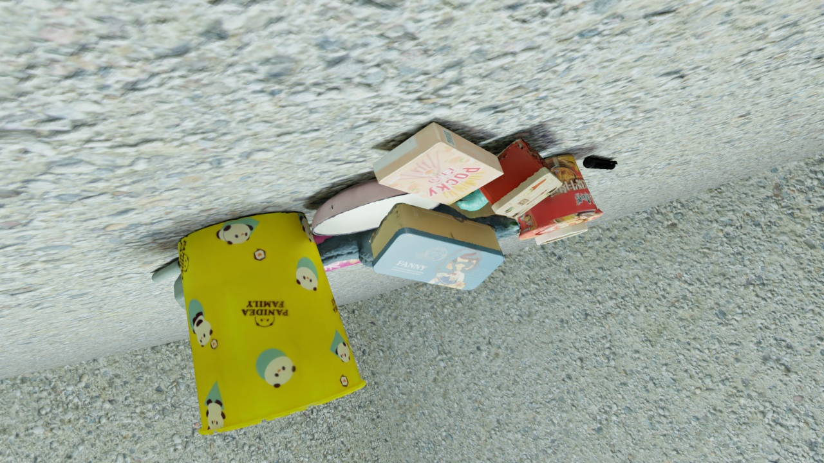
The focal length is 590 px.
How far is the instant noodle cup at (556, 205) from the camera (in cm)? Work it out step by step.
Edge pixels: (518, 236), (602, 212)
Real span across the line of sight: about 14.3 cm
Apparent span = sqrt((602 - 518)^2 + (236 - 212)^2) = 87 px
Depth = focal length * real span / apparent span = 590 * 14.3 / 87 = 97.0 cm
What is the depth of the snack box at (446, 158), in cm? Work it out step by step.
Edge pixels: (373, 164), (502, 174)
Real span across the line of sight: about 14.6 cm
Apparent span = sqrt((502 - 373)^2 + (174 - 164)^2) = 129 px
Depth = focal length * real span / apparent span = 590 * 14.6 / 129 = 66.8 cm
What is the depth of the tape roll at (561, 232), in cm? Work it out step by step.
Edge pixels: (535, 241), (587, 226)
Real span across the line of sight: about 9.0 cm
Apparent span = sqrt((587 - 535)^2 + (241 - 226)^2) = 54 px
Depth = focal length * real span / apparent span = 590 * 9.0 / 54 = 98.3 cm
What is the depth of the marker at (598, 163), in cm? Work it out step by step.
Edge pixels: (583, 161), (616, 164)
Real span across the line of sight: about 6.1 cm
Apparent span = sqrt((616 - 583)^2 + (164 - 161)^2) = 33 px
Depth = focal length * real span / apparent span = 590 * 6.1 / 33 = 109.1 cm
